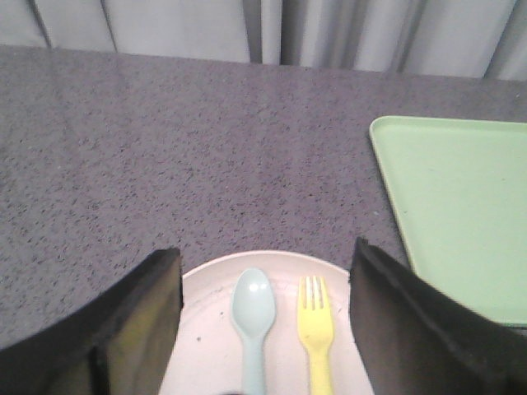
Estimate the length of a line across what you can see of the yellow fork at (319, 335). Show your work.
True span ≈ 2.6 cm
Edge pixels: (298, 335), (334, 335)
Span in the image = 334 − 298 = 36 px
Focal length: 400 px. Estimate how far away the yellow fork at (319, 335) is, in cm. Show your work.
Depth = focal length × true span ÷ span in the image = 400 × 2.6 ÷ 36 = 28.9 cm
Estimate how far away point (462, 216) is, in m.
0.38
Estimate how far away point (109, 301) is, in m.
0.08
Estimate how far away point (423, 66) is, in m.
0.61
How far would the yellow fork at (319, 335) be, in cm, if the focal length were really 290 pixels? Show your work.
Depth = focal length × true span ÷ span in the image = 290 × 2.6 ÷ 36 = 20.9 cm
